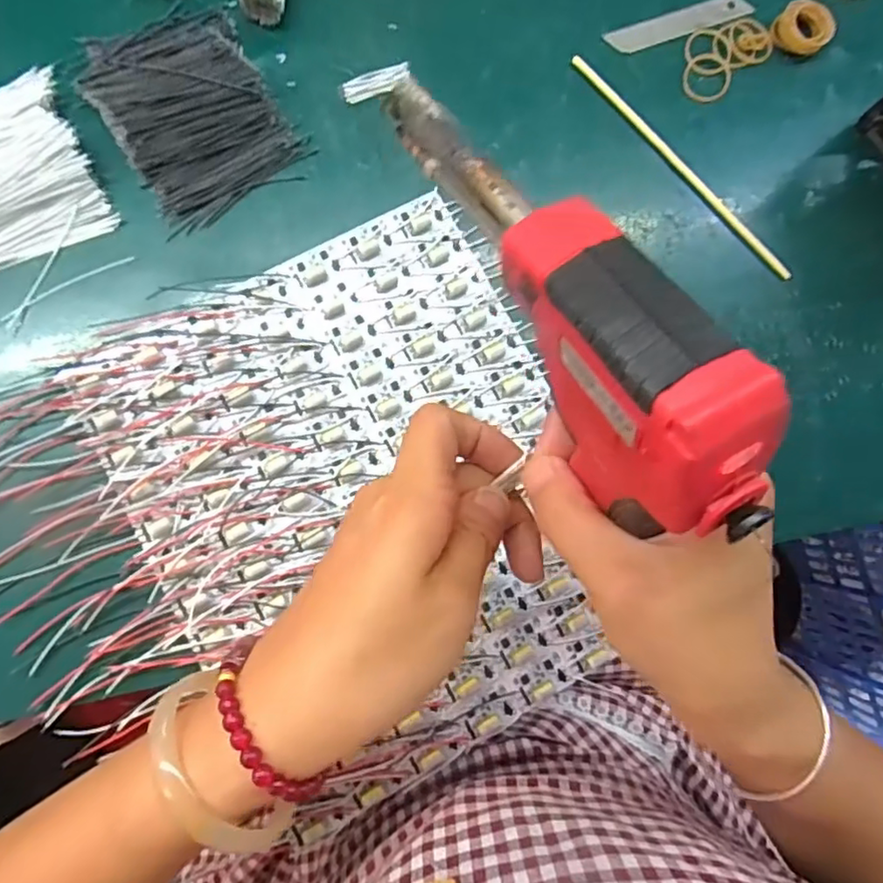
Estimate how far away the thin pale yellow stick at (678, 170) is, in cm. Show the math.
Opposite edges: (571, 57), (789, 280)
Actual span: about 19.6 cm
Span in pixels = sqrt((789 - 571)^2 + (280 - 57)^2) = 312 px
Focal length: about 610 px
Distance = focal length * actual span / span in pixels = 610 * 19.6 / 312 = 38.3 cm
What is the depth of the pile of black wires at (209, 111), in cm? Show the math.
Opposite edges: (89, 38), (209, 226)
Actual span: about 13.4 cm
Span in pixels = sqrt((209 - 89)^2 + (226 - 38)^2) = 223 px
Distance = focal length * actual span / span in pixels = 610 * 13.4 / 223 = 36.7 cm
